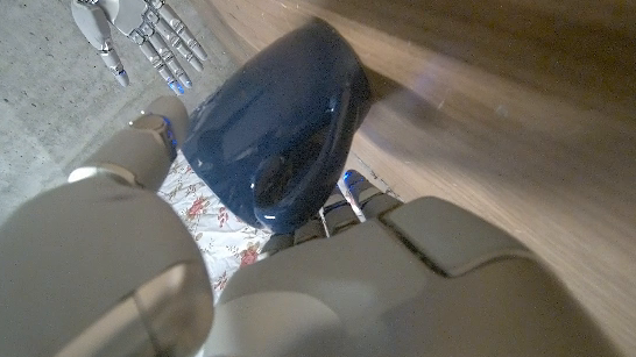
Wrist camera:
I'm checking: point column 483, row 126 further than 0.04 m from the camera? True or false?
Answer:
true
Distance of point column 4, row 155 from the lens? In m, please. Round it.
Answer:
0.75 m
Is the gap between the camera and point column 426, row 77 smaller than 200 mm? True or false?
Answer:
true
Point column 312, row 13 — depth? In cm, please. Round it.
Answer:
16 cm
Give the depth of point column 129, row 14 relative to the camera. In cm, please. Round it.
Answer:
39 cm
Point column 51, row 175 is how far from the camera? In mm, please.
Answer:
858 mm
